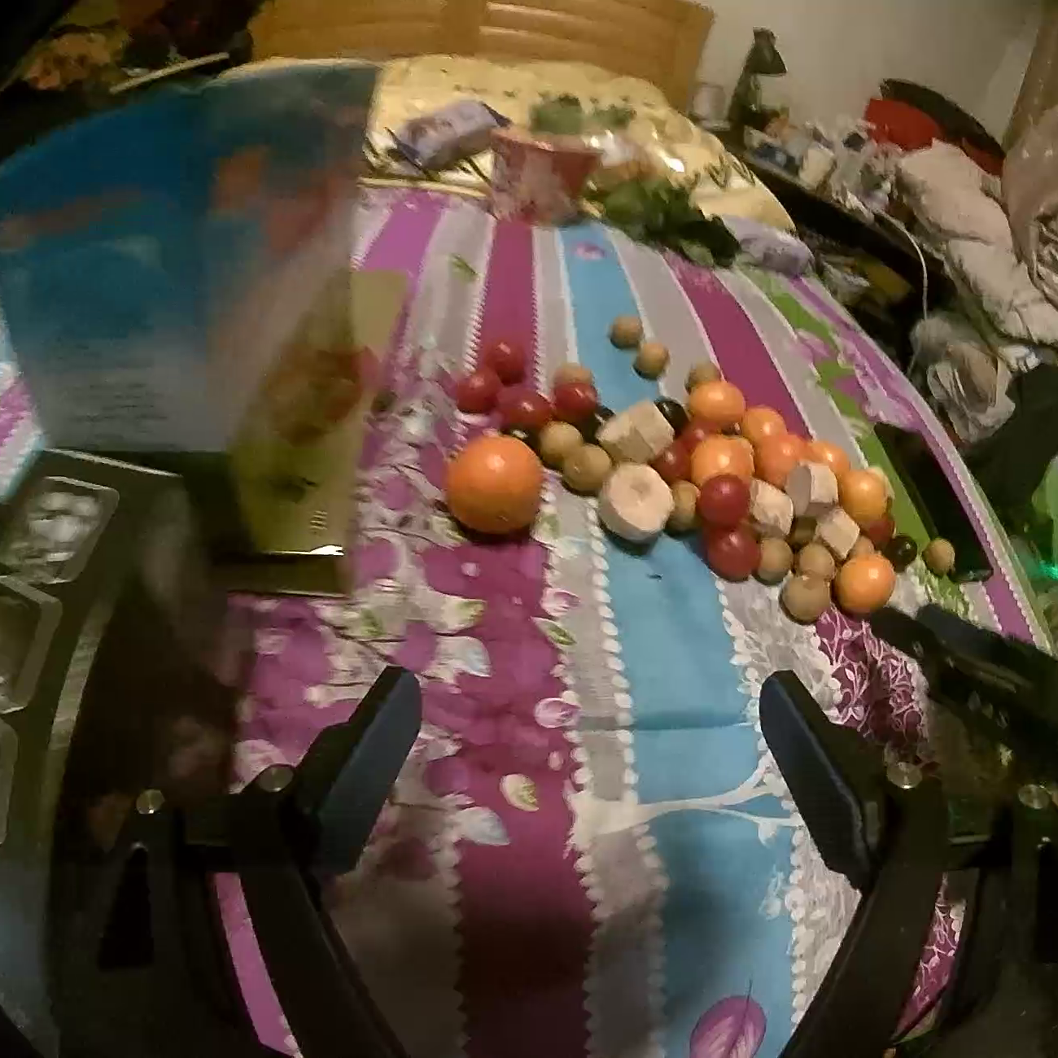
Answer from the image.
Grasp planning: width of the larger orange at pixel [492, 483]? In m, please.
The larger orange at pixel [492, 483]: about 0.042 m.
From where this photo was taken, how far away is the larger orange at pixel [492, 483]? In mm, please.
Around 204 mm.
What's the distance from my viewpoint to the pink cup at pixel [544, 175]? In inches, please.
Approximately 16.6 in.
